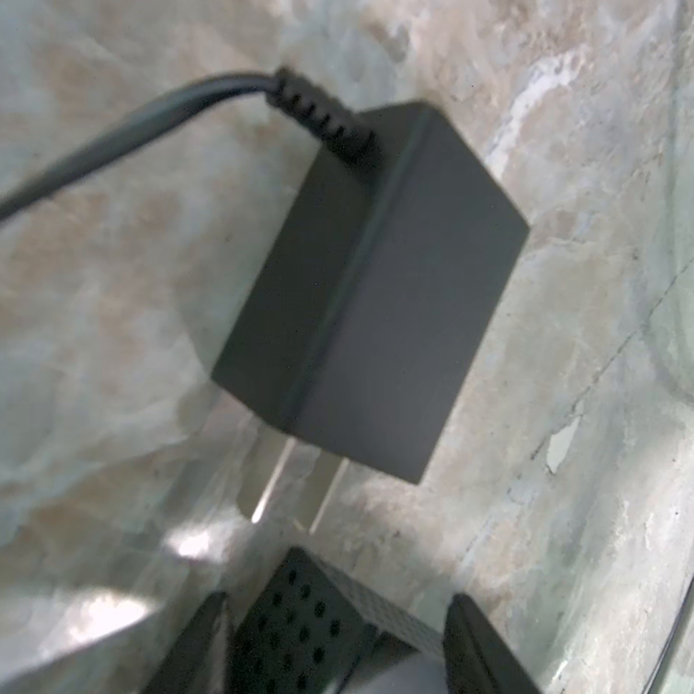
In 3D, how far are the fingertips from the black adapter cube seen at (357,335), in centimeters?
5.7 centimeters in a straight line.

